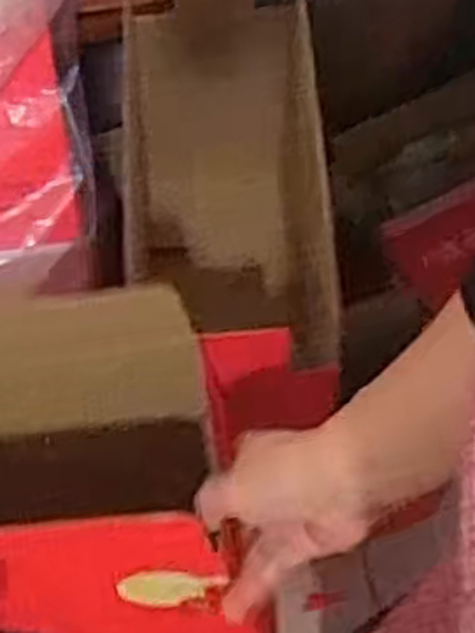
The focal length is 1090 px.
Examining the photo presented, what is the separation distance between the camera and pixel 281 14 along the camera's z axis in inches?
38.65

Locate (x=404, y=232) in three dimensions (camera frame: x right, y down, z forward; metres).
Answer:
(0.207, -0.107, 1.379)

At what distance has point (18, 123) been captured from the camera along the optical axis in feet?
3.01

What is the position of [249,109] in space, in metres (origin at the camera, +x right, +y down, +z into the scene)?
(0.013, -0.207, 1.079)

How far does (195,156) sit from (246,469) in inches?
21.57

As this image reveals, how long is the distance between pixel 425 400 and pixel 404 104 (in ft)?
3.02

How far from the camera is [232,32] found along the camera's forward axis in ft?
3.25

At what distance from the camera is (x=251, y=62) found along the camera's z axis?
1.03 metres

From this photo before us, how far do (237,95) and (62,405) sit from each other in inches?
16.19

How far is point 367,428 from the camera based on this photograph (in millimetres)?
559

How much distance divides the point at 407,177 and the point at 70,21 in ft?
1.96

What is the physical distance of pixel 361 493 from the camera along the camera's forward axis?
22.41 inches

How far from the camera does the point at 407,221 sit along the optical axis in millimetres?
1384

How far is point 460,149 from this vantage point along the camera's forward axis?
4.627 feet

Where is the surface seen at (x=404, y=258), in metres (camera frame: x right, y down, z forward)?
(0.205, -0.073, 1.367)

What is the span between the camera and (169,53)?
985 millimetres
